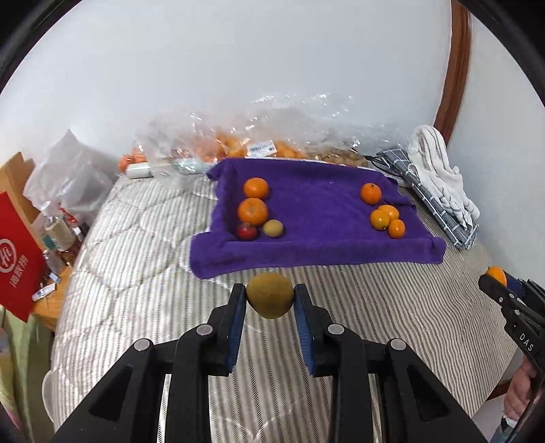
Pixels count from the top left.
Need depth of the striped bedspread at column 136, row 273 from the camera.

approximately 22.2 cm

If you stretched a string from the purple towel-lined tray at column 317, row 254 straight to the striped bedspread at column 136, row 273, how long would it be?

approximately 22.5 cm

Give me the direct distance from the red fruit at column 246, row 231 to the brown kiwi at column 270, row 299.

approximately 15.7 cm

